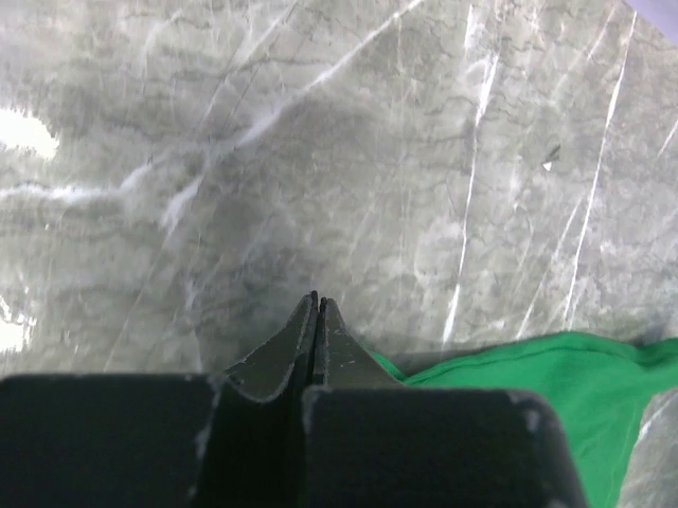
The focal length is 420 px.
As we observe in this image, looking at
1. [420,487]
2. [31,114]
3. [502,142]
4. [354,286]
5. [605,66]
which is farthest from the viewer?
[605,66]

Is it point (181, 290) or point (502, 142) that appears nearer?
point (181, 290)

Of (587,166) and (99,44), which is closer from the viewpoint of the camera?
(99,44)

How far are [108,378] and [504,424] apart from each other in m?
0.03

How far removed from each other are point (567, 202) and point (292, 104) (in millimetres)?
174

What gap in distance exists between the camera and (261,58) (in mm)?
142

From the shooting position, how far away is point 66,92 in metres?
0.12

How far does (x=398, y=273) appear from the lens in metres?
0.19

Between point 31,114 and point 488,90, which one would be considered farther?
point 488,90

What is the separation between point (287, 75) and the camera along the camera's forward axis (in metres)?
0.15

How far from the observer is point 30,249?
0.12 meters

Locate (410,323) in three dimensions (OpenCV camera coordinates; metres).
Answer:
(0.036, 0.033, 0.204)

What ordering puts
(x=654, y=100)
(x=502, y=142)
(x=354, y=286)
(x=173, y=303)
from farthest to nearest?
(x=654, y=100), (x=502, y=142), (x=354, y=286), (x=173, y=303)

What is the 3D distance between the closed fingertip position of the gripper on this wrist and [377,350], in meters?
0.06

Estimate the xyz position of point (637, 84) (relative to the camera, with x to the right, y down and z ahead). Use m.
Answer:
(0.176, -0.101, 0.241)

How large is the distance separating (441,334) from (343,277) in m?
0.07

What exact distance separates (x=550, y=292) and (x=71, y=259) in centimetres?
24.6

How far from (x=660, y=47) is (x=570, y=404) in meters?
0.23

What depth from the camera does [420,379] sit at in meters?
0.21

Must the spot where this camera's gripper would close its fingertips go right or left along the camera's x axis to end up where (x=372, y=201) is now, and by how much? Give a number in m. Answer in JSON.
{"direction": "right", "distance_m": 0.021}

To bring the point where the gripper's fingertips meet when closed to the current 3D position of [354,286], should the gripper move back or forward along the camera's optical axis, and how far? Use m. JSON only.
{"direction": "forward", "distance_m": 0.034}

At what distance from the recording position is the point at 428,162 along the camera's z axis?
18.6 centimetres

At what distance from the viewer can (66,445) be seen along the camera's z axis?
0.03 metres

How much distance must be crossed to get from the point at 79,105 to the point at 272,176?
6.4cm

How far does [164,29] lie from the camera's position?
0.417 ft

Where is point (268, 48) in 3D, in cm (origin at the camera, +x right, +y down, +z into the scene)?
(-2.4, -7.2, 14.3)

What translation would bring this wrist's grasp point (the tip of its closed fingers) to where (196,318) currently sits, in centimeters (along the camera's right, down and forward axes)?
(-4.7, 0.5, 0.5)
